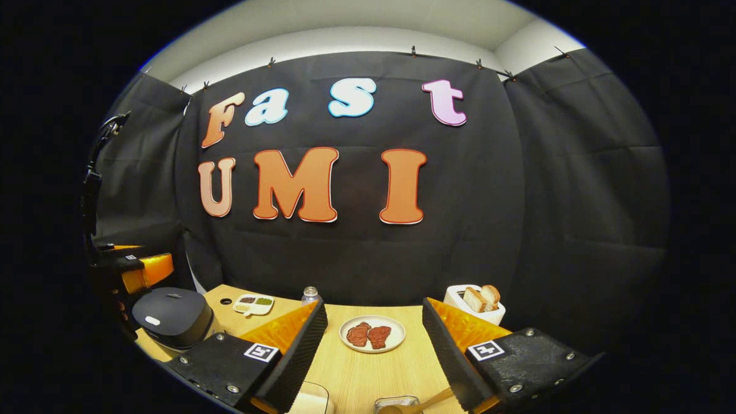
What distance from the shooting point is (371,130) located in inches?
28.90

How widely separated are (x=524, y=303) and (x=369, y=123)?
1.09m

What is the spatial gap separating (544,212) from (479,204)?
303 millimetres

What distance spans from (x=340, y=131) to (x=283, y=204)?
0.39 metres

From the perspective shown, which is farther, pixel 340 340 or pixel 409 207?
pixel 409 207

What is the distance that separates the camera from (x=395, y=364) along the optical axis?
359 millimetres

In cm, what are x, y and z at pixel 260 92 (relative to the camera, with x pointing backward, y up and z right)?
(-70.3, 62.3, -51.2)

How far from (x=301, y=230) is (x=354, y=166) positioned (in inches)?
13.68

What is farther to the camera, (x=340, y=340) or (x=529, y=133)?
(x=529, y=133)

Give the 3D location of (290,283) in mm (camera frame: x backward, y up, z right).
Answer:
(-760, -370, -336)

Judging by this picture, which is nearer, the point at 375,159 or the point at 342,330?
the point at 342,330

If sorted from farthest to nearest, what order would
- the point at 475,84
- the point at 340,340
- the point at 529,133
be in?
the point at 475,84, the point at 529,133, the point at 340,340

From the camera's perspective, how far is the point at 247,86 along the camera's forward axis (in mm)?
698

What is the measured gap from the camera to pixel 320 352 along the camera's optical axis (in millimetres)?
406

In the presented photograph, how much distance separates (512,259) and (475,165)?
517 mm

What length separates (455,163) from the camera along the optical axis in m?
0.73

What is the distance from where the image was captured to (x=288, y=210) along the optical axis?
29.22 inches

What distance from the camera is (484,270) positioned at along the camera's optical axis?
0.73m

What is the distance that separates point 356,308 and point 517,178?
0.94m

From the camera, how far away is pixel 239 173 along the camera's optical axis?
732mm

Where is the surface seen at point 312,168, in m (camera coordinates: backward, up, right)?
(-0.738, 0.168, -0.213)

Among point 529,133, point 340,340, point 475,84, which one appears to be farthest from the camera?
point 475,84

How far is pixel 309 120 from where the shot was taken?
0.73 m
